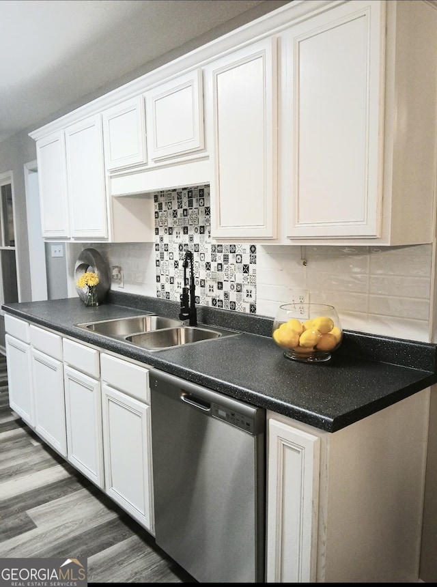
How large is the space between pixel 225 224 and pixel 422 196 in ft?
2.49

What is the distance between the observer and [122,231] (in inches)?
109

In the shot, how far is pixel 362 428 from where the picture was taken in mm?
1428

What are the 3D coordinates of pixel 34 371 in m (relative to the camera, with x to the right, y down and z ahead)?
(-1.16, 0.49, 2.99)

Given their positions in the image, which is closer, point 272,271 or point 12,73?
point 272,271

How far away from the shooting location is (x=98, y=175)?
275 cm

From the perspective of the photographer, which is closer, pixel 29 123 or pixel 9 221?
pixel 29 123

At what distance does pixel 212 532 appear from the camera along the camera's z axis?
5.41 ft

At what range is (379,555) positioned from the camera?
1.58 m

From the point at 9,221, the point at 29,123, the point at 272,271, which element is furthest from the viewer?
the point at 9,221

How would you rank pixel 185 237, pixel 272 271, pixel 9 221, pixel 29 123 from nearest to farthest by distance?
pixel 272 271
pixel 185 237
pixel 29 123
pixel 9 221

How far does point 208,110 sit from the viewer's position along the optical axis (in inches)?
77.3

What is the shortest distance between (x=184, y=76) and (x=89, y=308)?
165cm

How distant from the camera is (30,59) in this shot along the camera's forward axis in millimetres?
2668

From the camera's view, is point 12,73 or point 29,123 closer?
point 12,73

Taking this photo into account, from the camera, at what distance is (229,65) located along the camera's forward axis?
185cm

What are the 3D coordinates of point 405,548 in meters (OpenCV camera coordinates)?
(0.68, 0.93, 1.73)

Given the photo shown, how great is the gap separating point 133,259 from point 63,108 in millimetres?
1525

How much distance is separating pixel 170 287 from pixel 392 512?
169 cm

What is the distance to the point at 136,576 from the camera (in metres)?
1.88

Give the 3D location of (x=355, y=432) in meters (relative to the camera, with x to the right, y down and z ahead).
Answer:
(0.40, 0.41, 1.40)

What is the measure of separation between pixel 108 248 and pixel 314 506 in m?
2.53

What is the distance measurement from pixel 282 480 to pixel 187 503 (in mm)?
515
